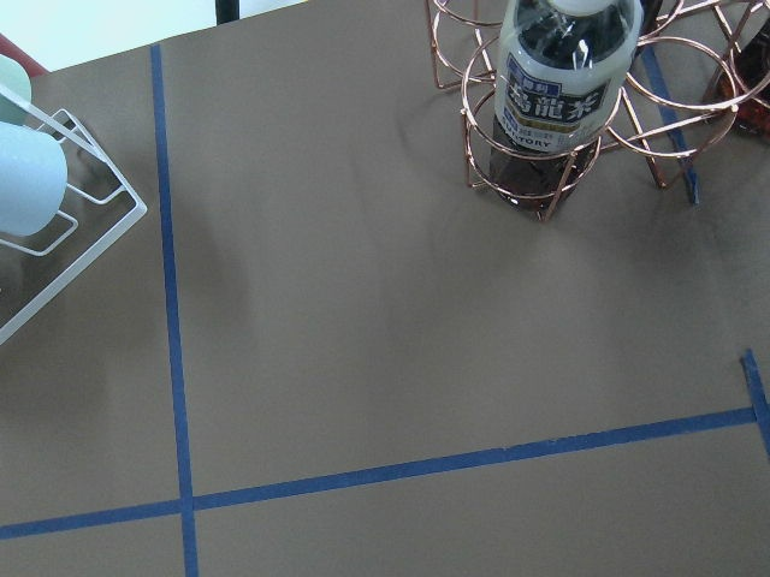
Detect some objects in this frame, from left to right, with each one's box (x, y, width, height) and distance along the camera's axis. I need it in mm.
1. light green cup: [0, 55, 31, 70], 382 mm
2. light blue cup: [0, 123, 67, 114], 371 mm
3. white dish rack: [0, 83, 147, 262], 478 mm
4. copper wire rack: [425, 0, 345, 221], 409 mm
5. dark red bottle: [718, 18, 52, 121], 382 mm

